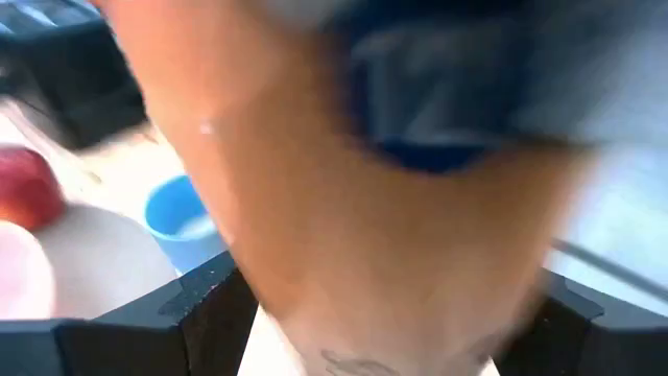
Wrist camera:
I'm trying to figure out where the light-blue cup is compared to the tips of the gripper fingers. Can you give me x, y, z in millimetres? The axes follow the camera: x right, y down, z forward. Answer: (-155, 18, 217)
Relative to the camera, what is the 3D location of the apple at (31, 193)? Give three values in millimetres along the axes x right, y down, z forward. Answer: (-311, 4, 347)
